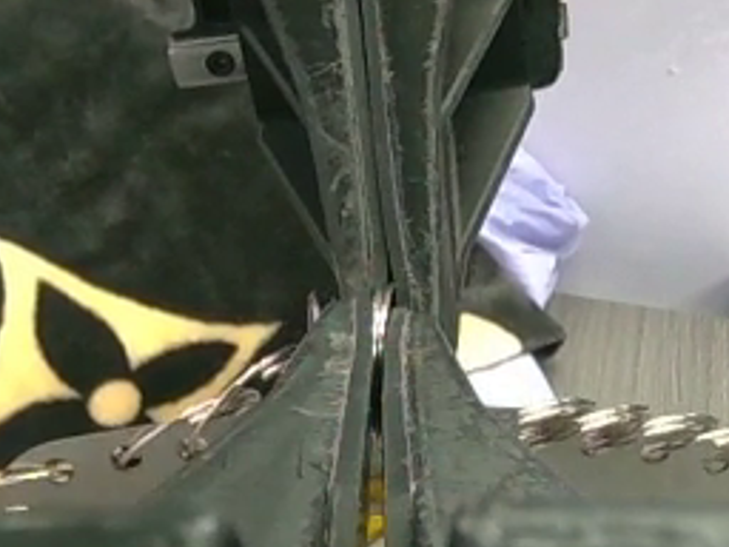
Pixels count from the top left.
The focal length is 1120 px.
Between the point at (249, 254) and the point at (385, 143), which is further from where the shot was taken?
[A] the point at (249, 254)
[B] the point at (385, 143)
=> A
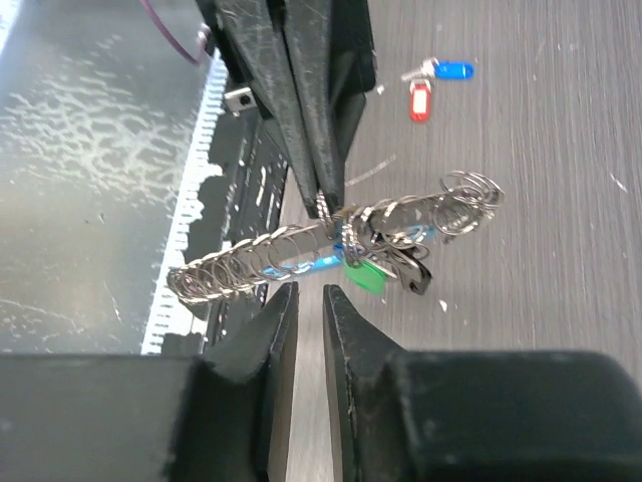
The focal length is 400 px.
Between the point at (271, 324) and the point at (265, 258), which is further from where the shot was taken?
[A] the point at (271, 324)
[B] the point at (265, 258)
=> B
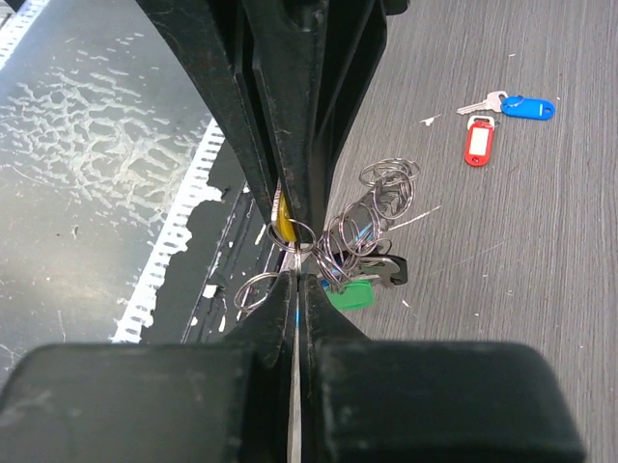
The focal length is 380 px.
Between the point at (234, 268) and the point at (327, 124), which is further from where the shot was taken?
[A] the point at (327, 124)
[B] the point at (234, 268)
=> B
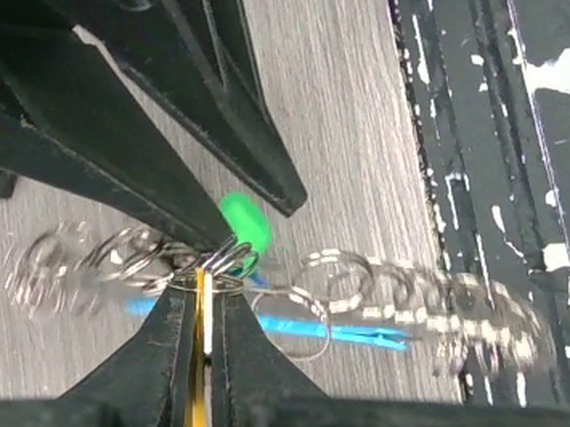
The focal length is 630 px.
Between the point at (222, 328) and the point at (101, 182), which is further from where the shot was taken?
[A] the point at (222, 328)
[B] the point at (101, 182)
=> B
